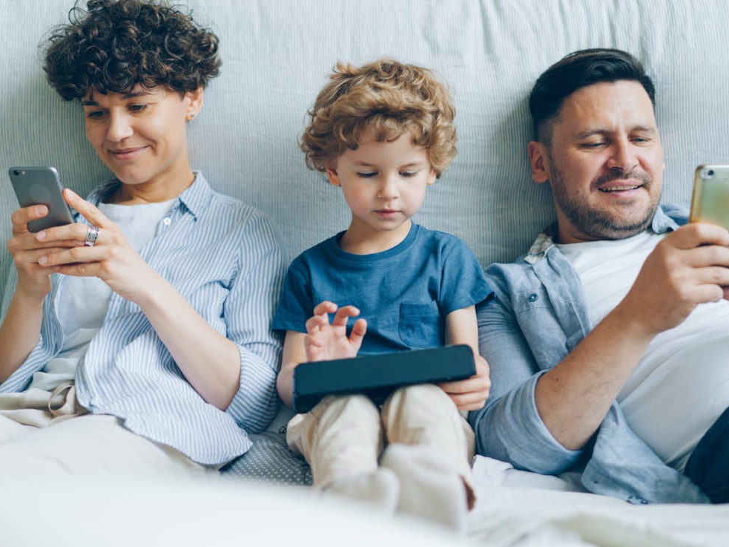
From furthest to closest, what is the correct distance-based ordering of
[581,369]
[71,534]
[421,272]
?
[421,272], [581,369], [71,534]

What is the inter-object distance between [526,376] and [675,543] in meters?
0.50

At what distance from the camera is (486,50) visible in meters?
1.54

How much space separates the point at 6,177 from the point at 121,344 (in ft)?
1.75

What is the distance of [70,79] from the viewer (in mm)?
1434

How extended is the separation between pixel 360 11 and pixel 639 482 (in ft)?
3.53

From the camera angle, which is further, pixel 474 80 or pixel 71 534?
pixel 474 80

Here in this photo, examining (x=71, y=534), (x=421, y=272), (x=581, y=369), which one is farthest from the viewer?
(x=421, y=272)

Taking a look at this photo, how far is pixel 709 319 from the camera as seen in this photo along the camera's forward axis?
4.17 ft

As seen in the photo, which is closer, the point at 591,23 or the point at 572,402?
the point at 572,402

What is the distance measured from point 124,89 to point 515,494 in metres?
1.00

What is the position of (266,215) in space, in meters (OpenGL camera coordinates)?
(-0.20, 0.12, -1.51)

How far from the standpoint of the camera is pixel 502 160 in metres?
1.53

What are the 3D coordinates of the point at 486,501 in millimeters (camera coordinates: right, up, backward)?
(172, -321, -1032)

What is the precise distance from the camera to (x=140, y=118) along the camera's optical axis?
4.61 ft

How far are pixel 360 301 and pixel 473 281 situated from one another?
21 centimetres

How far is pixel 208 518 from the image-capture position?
604 millimetres

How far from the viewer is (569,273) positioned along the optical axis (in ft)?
4.42

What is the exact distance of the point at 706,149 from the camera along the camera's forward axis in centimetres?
150

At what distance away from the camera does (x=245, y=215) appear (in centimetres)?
148

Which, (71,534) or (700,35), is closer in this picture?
(71,534)

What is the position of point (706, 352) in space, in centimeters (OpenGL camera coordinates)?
(56, -13, -119)

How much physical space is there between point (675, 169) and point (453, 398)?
30.4 inches
